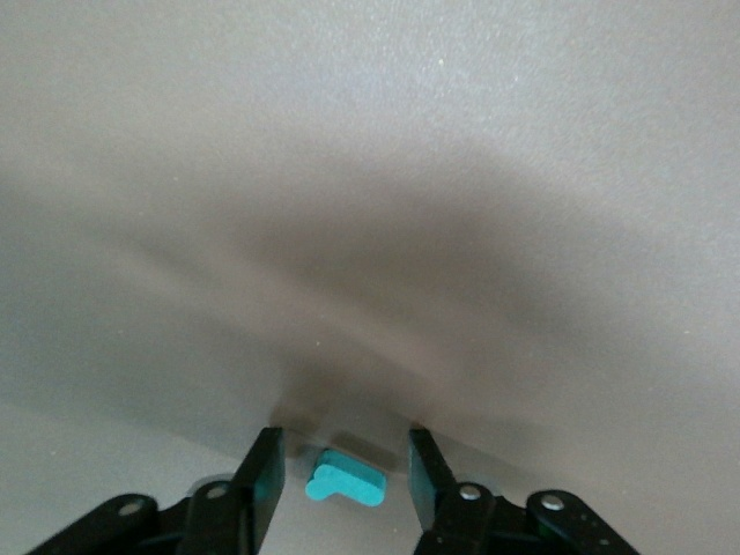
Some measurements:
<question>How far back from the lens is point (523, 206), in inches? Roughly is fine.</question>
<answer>5 in from the camera.</answer>
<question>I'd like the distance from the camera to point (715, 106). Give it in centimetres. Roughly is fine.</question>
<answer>Roughly 11 cm.</answer>
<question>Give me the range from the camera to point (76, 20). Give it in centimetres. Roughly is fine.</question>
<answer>Close to 12 cm.</answer>
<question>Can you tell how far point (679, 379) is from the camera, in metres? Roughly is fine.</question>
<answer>It's 0.14 m away.</answer>
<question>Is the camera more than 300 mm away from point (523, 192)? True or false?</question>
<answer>false</answer>
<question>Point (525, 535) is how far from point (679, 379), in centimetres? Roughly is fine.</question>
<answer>8 cm</answer>
